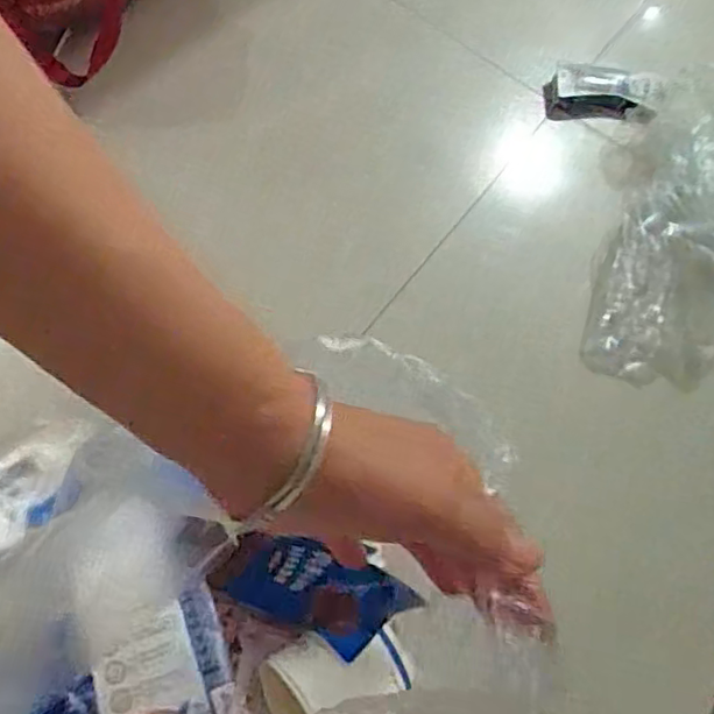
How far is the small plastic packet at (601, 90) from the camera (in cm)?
92.1
